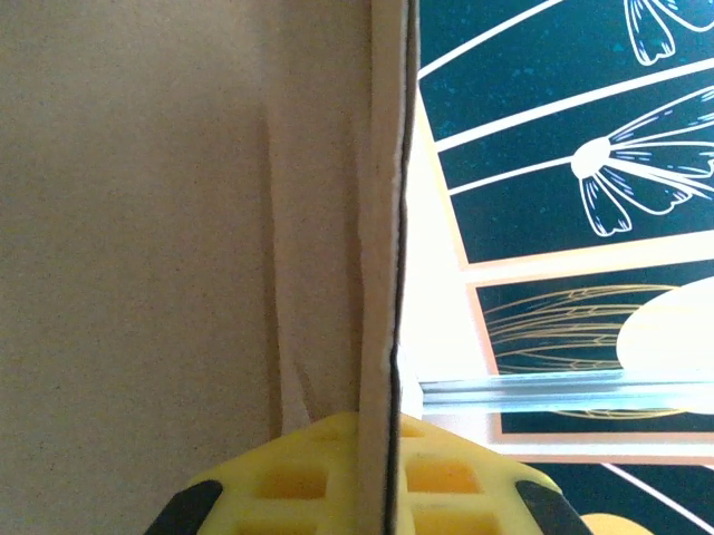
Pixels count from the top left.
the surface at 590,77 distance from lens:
36 cm
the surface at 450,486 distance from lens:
7 cm
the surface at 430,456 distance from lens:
7 cm
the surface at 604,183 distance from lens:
42 cm
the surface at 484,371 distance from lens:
69 cm
